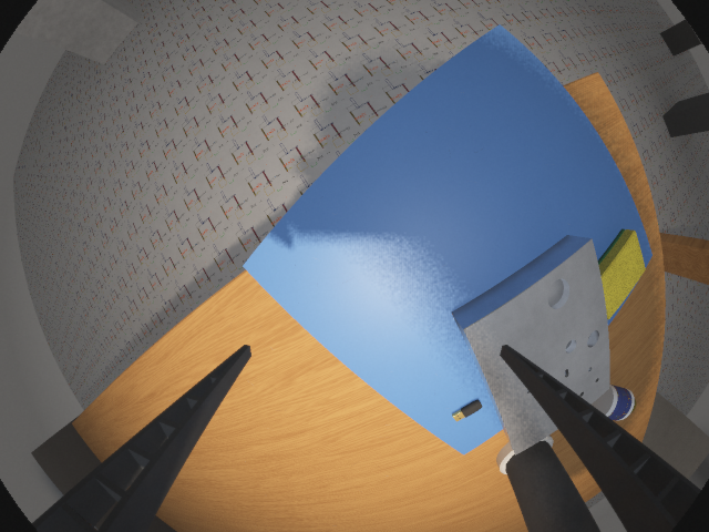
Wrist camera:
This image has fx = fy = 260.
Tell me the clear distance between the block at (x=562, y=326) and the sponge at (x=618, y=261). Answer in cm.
0.6 cm
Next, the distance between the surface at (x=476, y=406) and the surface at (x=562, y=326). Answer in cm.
12.8 cm
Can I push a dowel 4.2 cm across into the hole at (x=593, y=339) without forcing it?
nope
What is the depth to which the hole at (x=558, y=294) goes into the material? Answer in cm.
0.9 cm
